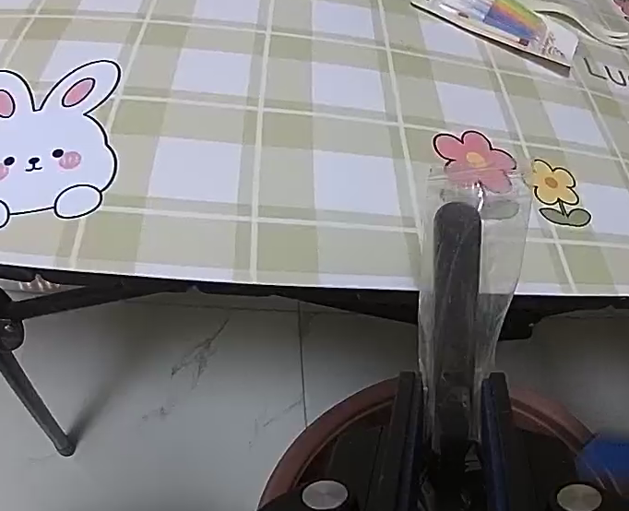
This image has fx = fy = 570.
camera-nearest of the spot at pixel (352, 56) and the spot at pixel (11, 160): the spot at pixel (11, 160)
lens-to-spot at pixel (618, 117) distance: 30 centimeters
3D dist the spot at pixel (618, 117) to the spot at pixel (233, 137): 23 centimeters
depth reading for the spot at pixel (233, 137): 23 centimeters
